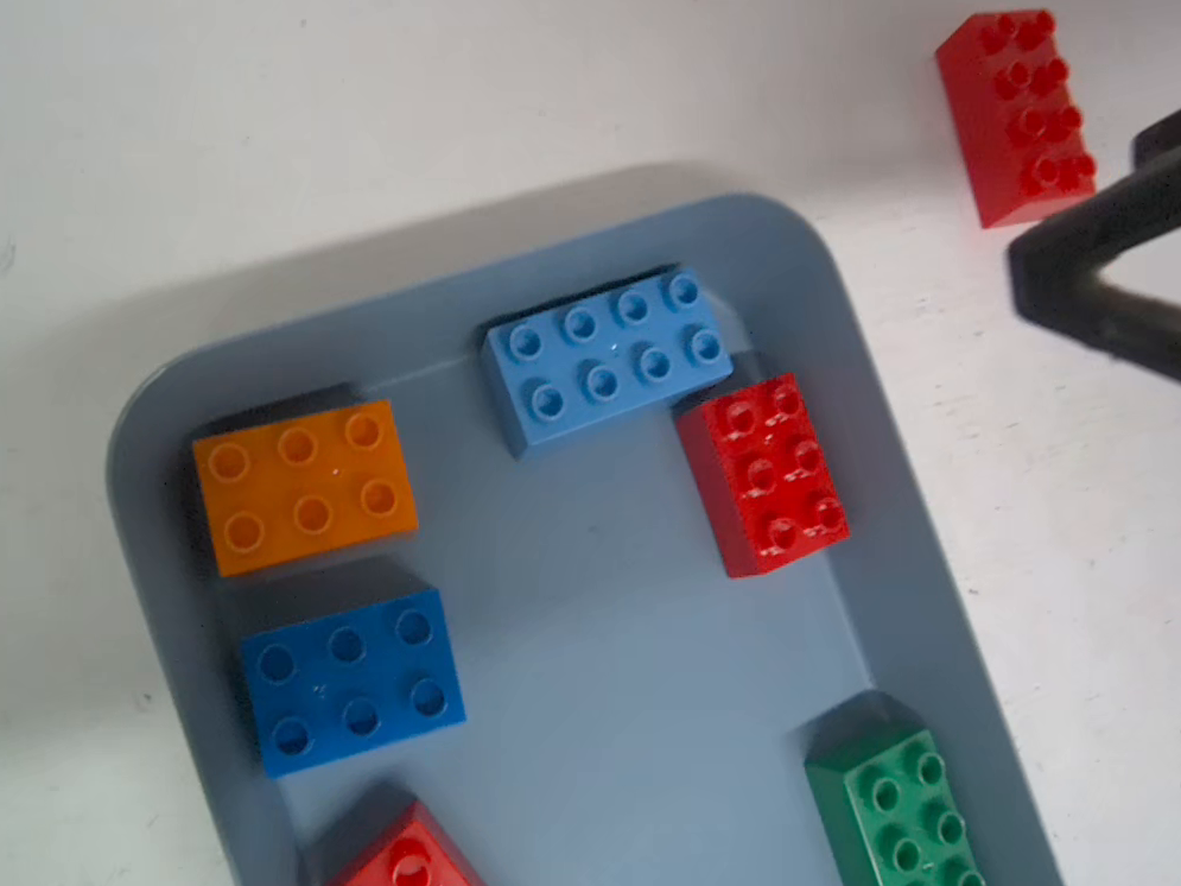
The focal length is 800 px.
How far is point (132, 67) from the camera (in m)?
0.220
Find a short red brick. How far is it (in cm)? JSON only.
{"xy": [764, 473], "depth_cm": 22.6}
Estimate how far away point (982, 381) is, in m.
0.275
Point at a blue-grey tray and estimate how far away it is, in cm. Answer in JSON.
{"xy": [654, 652], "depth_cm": 23.4}
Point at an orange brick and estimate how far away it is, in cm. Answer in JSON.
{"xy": [302, 485], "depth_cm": 19.6}
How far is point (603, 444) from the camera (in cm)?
23.7
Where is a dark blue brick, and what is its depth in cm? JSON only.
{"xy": [354, 681], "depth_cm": 19.3}
